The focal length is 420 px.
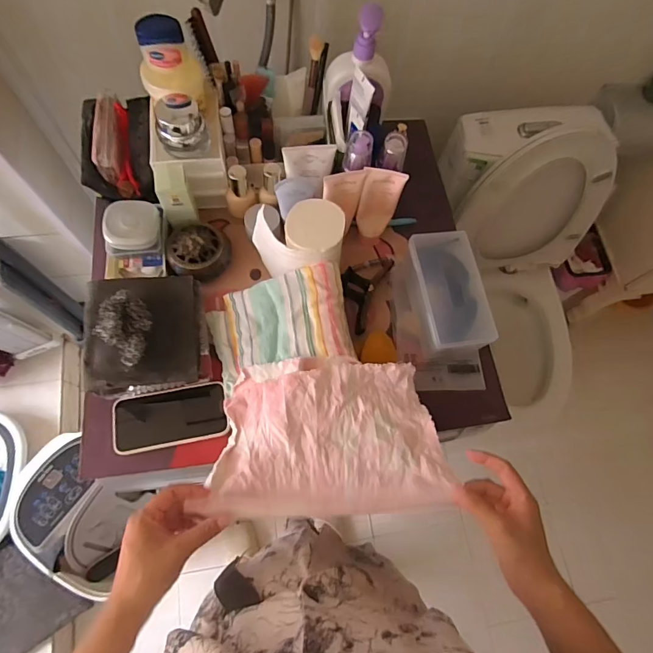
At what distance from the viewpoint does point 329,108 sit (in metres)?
0.650

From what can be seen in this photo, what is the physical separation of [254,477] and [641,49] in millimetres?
1206

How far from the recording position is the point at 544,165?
871 mm

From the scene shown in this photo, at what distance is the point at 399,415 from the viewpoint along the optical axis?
0.510 meters

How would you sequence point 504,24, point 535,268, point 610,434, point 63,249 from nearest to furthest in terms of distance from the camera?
point 504,24
point 63,249
point 535,268
point 610,434

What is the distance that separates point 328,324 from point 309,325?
0.086ft

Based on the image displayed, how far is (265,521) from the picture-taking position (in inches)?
50.08

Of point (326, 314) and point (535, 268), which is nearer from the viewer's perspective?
point (326, 314)

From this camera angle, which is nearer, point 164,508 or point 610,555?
point 164,508

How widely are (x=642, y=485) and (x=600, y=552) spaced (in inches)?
13.08

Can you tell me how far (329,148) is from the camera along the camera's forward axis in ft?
1.930

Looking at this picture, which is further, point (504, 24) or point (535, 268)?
point (535, 268)

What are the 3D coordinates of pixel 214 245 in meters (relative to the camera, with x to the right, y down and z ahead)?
(-0.163, -0.118, 0.615)

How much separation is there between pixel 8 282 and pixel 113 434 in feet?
1.858

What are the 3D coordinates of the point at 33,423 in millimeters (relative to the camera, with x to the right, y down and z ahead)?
(-776, 257, 1113)

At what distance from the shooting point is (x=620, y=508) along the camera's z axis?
5.152 feet

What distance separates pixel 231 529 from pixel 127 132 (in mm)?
1078

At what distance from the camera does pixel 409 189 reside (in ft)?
2.578

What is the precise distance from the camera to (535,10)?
82.7cm

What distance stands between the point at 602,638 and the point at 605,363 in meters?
1.471

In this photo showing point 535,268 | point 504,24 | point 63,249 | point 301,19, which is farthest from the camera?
point 535,268

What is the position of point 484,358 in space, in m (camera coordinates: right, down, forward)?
(0.237, 0.048, 0.630)

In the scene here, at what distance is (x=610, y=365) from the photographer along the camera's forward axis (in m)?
1.555
